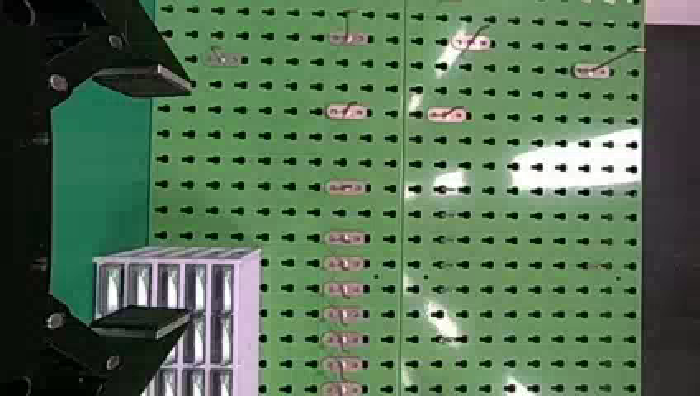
camera range gap the spot at <273, 238> over the spot at <66, 147> ... 217mm
the spot at <193, 362> vs the spot at <326, 337> farther ... the spot at <326, 337>
estimated depth of the spot at <494, 136> ... 719mm
measured distance the spot at <497, 218> to the spot at <66, 147> ... 737mm
